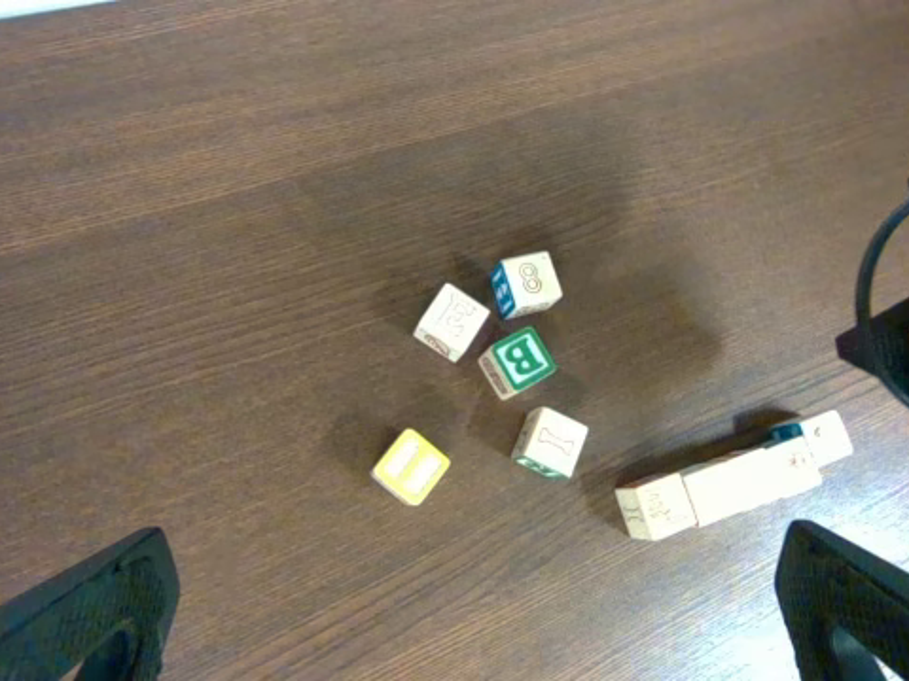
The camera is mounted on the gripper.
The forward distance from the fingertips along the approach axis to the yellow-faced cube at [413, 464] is 19 centimetres.
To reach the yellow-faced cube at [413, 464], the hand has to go left.
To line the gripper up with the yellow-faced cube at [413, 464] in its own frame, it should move 3 centimetres left and 13 centimetres down.
